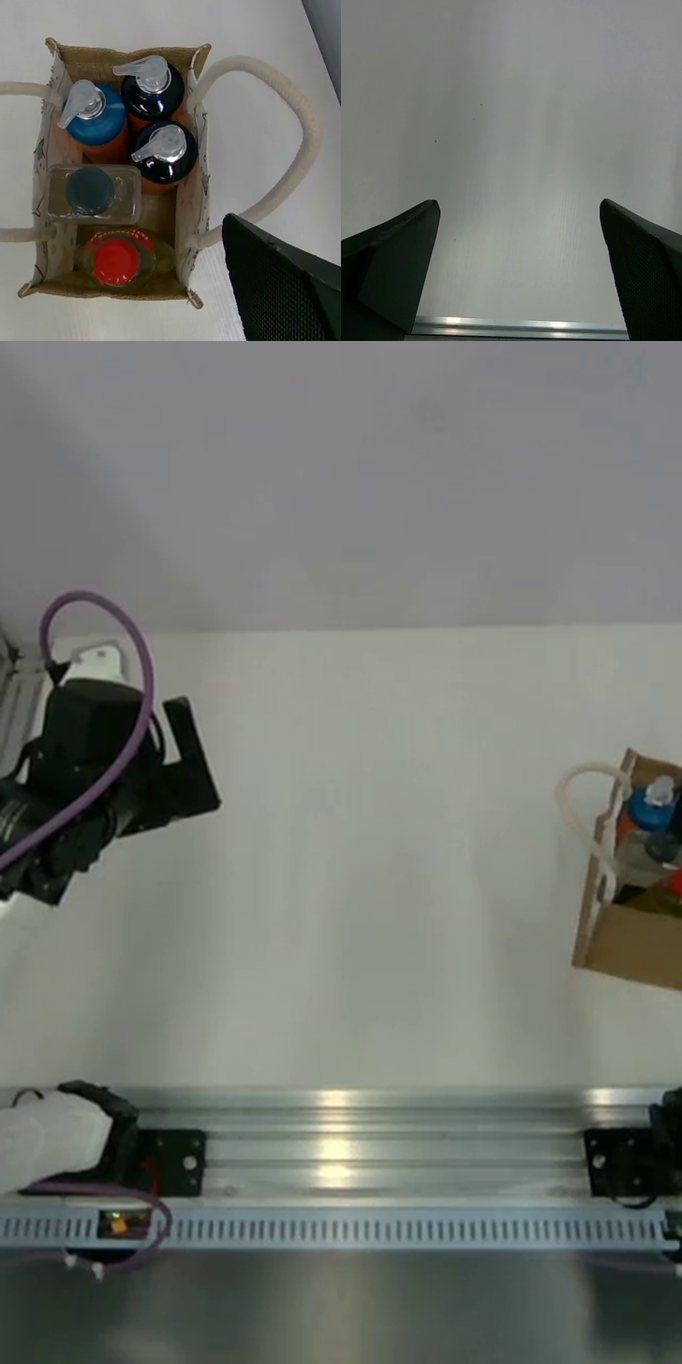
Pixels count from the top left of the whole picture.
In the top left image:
| the red cap seen at (120, 259) sideways distance from gripper | right: 0.6 centimetres |
| fingertip plane to the dark cap seen at (92, 192) | 7.6 centimetres |
| end effector advance needed to reach the blue pump cap seen at (95, 124) | 14.6 centimetres |
| the blue pump cap seen at (95, 124) left-right relation to gripper | left |
| the dark cap seen at (92, 192) lateral position vs fingertips | left: 1.4 centimetres |
